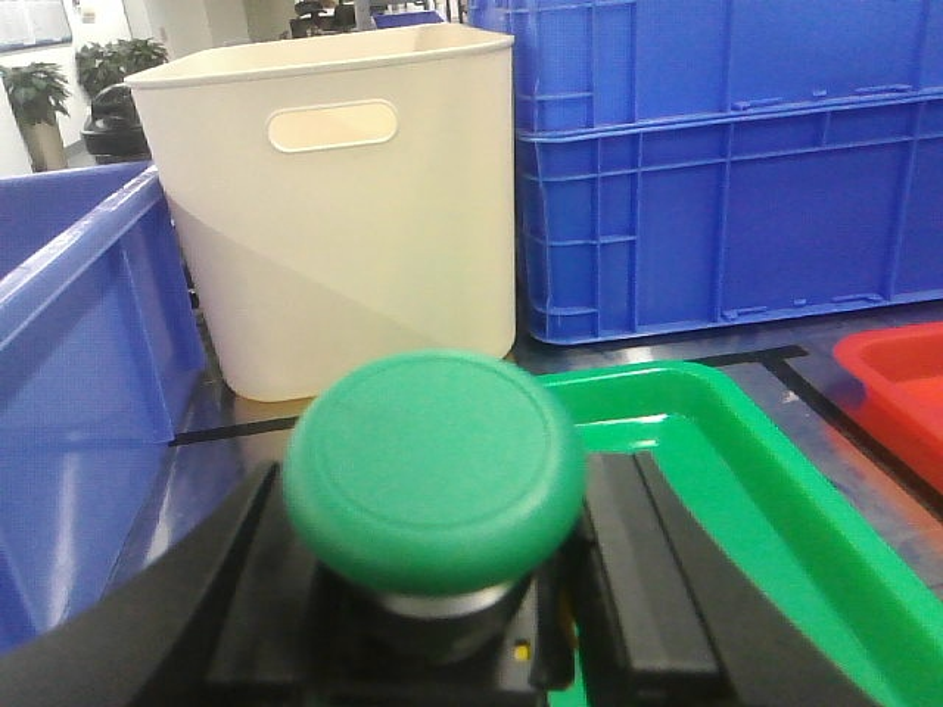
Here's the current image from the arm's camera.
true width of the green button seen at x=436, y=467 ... 3.5 cm.
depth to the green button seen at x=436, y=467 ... 8.4 cm.
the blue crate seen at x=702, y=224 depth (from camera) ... 53.2 cm.
